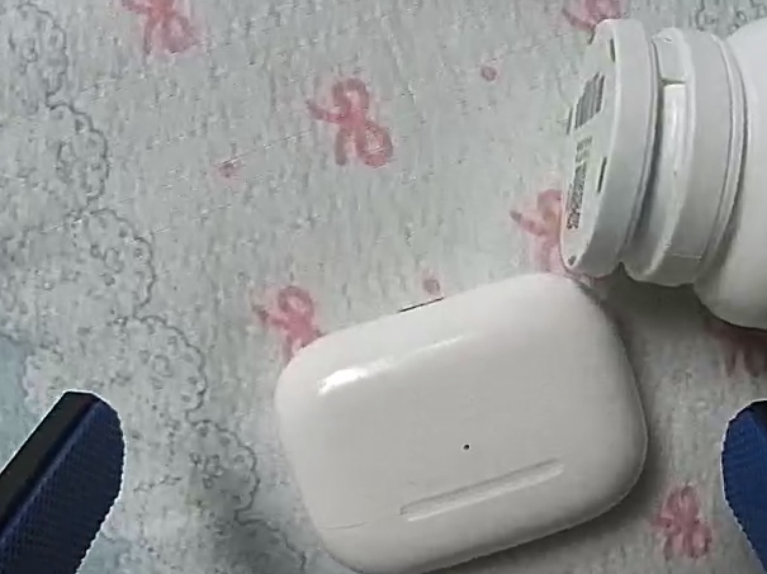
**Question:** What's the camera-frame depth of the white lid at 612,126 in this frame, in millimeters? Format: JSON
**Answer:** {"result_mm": 97}

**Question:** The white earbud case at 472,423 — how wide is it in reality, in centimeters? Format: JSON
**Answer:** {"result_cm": 5.6}

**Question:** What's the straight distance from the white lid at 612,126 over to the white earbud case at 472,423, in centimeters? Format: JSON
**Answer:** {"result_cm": 5.0}

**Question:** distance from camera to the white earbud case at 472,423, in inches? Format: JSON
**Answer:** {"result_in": 4.5}

